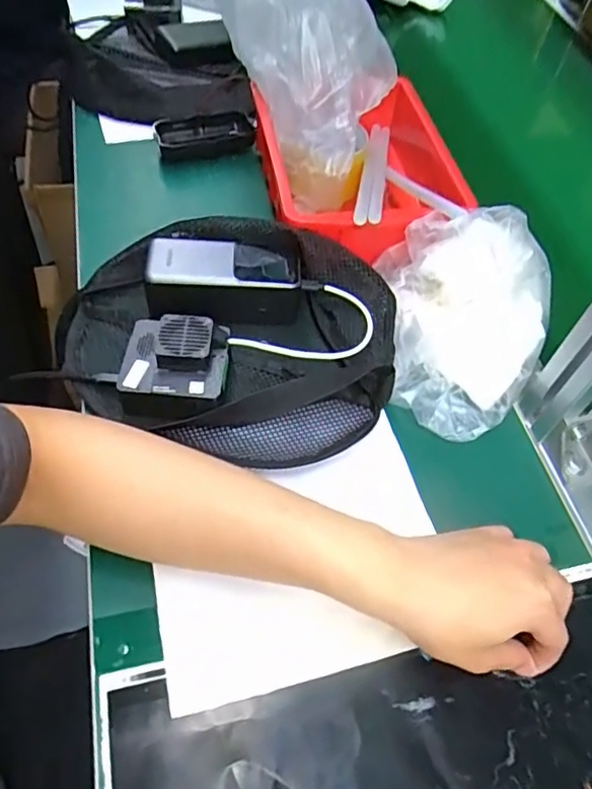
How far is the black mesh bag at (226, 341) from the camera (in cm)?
47.7
